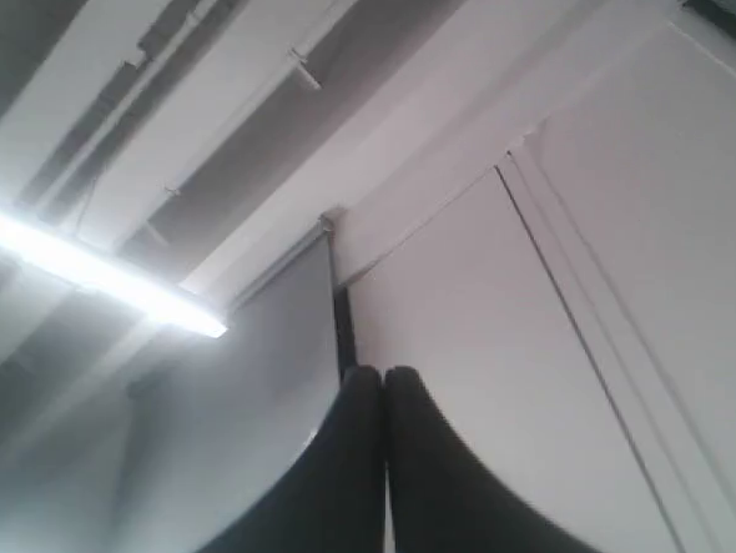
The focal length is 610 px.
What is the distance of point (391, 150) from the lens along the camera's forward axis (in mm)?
1517

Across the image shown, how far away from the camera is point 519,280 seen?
115.3cm

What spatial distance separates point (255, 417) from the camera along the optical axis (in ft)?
4.746

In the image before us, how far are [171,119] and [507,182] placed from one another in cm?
75.8

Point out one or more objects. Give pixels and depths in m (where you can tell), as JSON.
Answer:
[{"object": "bright strip light", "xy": [89, 271]}, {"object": "pale wall panel", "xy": [477, 343], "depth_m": 1.148}]

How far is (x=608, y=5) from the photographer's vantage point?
4.401 ft

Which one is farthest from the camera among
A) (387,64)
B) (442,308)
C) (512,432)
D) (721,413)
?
(387,64)

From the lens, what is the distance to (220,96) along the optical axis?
1375mm

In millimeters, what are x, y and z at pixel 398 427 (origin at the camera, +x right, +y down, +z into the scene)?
(5, 22, 92)

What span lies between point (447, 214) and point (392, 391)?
4.348ft

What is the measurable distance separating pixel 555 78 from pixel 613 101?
185 mm

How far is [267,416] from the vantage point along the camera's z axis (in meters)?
1.414

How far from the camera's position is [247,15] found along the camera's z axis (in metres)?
1.277

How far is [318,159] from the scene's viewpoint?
4.853 feet

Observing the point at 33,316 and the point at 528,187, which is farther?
the point at 33,316

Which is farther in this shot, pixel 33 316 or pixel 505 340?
pixel 33 316

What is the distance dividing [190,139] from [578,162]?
2.822ft

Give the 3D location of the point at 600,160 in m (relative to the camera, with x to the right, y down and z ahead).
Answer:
(0.439, -0.219, 1.151)
